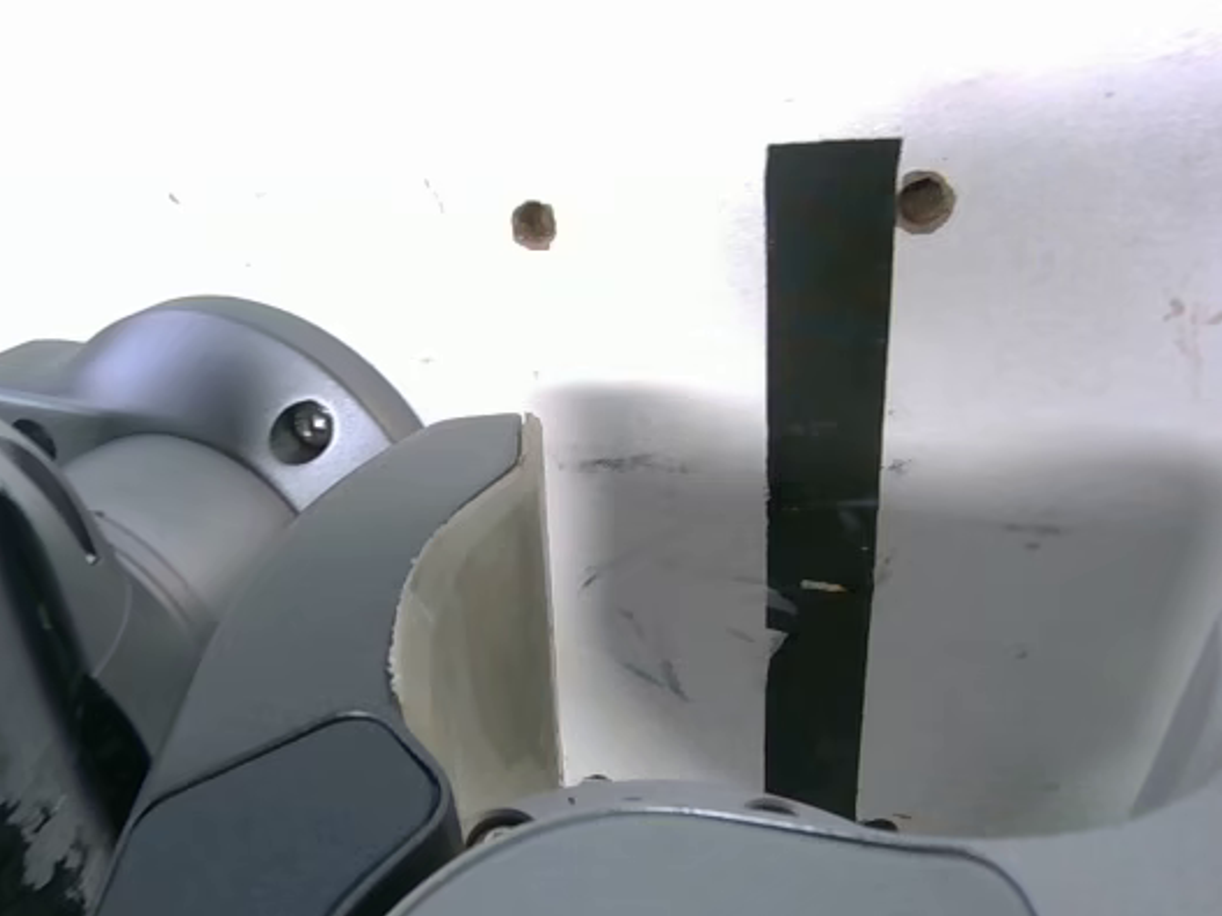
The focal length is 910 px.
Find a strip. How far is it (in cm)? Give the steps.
Position in the image: (824, 462)
Edge pixels: (766, 472), (879, 479)
Span in the image = √((879 − 766)² + (479 − 472)²) = 113 px
Physical span ≈ 2.0 cm
Depth = focal length × physical span ÷ span in the image = 910 × 2.0 ÷ 113 = 16.1 cm
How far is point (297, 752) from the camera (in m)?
0.072
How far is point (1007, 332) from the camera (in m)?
0.146
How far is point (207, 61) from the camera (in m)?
0.169
